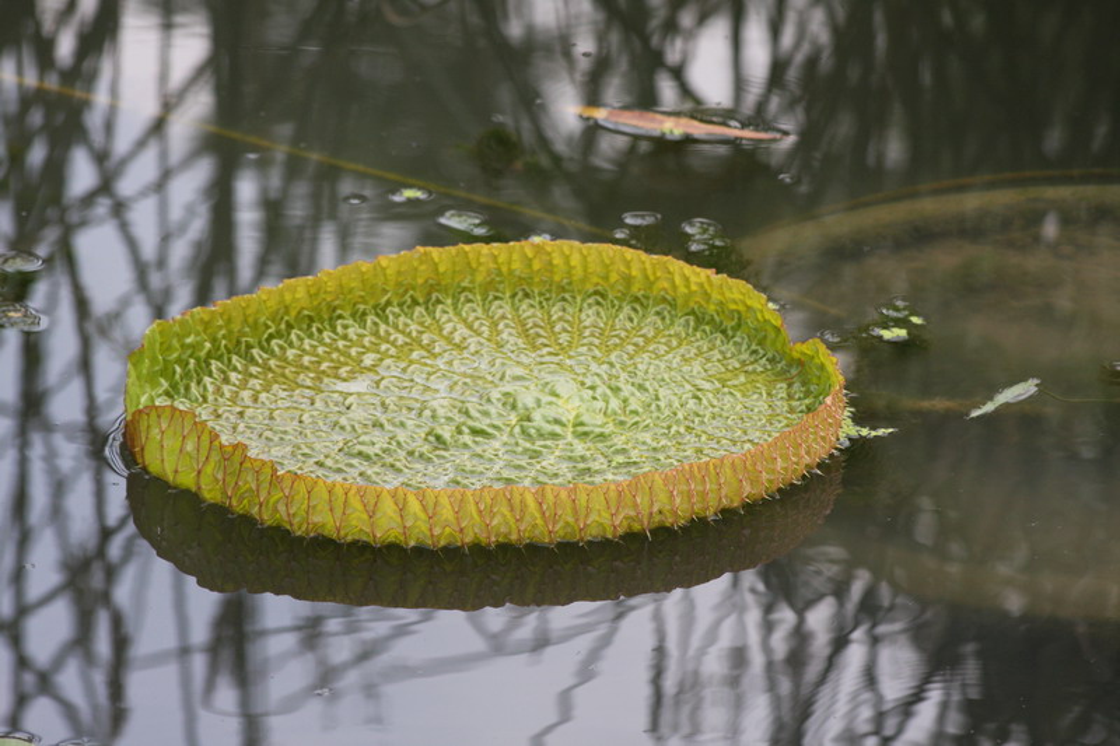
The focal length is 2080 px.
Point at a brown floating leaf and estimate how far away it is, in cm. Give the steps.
Location: (671, 126)
Opposite edges: (576, 112), (786, 137)
Apparent size = sqrt((786 - 576)^2 + (137 - 112)^2) = 211 px
Actual size: about 20.0 cm
Distance from the camera = focal length * actual size / apparent size = 2080 * 20.0 / 211 = 197.2 cm
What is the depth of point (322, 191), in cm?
179.4
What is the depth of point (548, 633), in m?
1.264
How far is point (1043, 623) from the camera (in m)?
1.283
